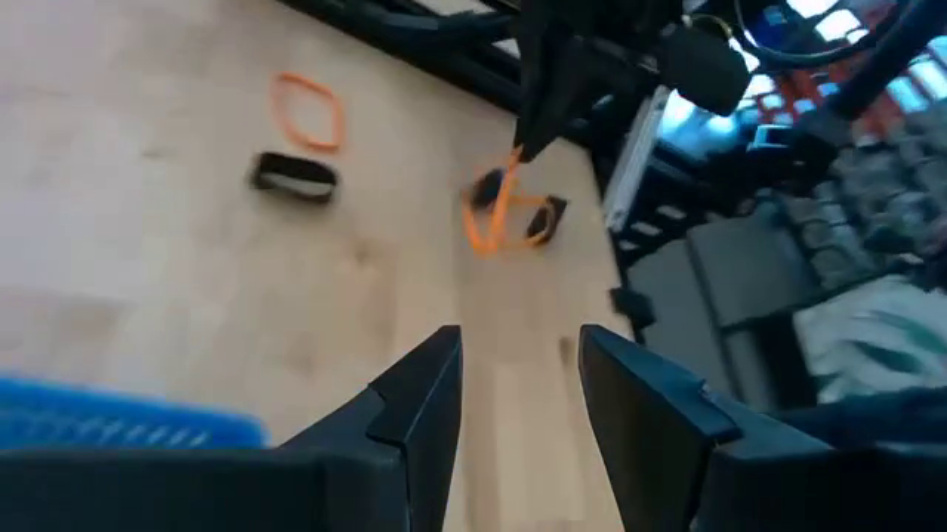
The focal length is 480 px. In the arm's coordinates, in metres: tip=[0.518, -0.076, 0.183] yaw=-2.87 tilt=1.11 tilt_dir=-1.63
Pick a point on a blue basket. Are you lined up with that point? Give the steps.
Blue basket: at (54, 415)
Spot straight below the gripper: (298, 503)
Offset right in the picture ≈ -0.099 m
Offset up in the picture ≈ 0.008 m
Picture right, in the arm's axes = (cos(yaw), sin(yaw)) = (cos(-2.87), sin(-2.87)) = (-0.963, -0.268)
Picture up, in the arm's axes = (-sin(yaw), cos(yaw)) = (0.268, -0.963)
Move = offset right · picture right + offset up · picture up = -0.099 · (-0.963, -0.268) + 0.008 · (0.268, -0.963) = (0.097, 0.019) m
New position = tip + move = (0.518, -0.076) + (0.097, 0.019) = (0.615, -0.057) m
Distance to move = √(0.097² + 0.019²) = 0.099 m
Lined up (within 0.02 m)? 0.099 ≥ 0.02, so no
